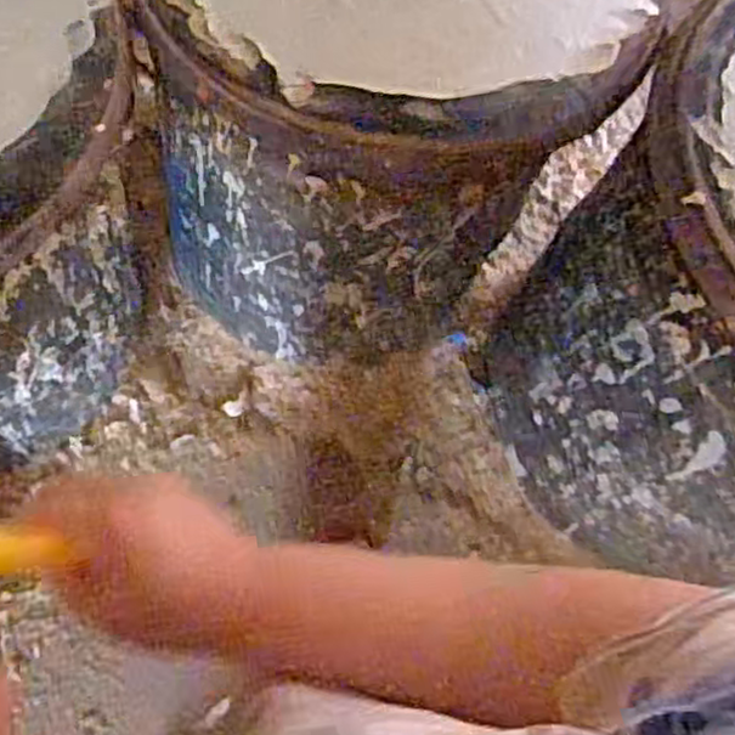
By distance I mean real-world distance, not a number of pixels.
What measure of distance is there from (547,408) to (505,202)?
0.327 m

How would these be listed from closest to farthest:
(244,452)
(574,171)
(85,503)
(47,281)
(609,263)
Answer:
(85,503) → (47,281) → (609,263) → (244,452) → (574,171)

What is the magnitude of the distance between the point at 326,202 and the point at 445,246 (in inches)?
7.98

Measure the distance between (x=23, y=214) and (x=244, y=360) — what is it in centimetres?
70.5

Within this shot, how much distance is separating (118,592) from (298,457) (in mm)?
985

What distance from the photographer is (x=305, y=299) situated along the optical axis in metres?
1.210

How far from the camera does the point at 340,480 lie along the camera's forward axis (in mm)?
1447

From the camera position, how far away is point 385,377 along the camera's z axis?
57.80 inches

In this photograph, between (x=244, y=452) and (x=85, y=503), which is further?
(x=244, y=452)

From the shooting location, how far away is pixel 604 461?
46.00 inches

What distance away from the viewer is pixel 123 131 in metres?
0.838

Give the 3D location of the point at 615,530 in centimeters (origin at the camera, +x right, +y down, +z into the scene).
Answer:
(32.5, 20.8, 129.2)

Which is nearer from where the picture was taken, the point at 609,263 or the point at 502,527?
the point at 609,263

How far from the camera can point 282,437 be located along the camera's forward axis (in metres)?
1.424

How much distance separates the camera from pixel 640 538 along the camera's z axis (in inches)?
49.15

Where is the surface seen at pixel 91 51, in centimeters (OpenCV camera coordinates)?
(-27.3, -31.3, 78.4)

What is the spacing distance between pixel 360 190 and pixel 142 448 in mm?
660

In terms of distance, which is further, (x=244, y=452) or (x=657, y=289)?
(x=244, y=452)

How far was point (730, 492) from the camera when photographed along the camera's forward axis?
1037mm

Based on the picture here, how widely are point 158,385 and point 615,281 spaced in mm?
759

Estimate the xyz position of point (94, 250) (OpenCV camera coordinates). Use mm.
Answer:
(-327, -138, 979)

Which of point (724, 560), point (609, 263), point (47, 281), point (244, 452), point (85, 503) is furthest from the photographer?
point (244, 452)

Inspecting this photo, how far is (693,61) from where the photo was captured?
87.7 cm
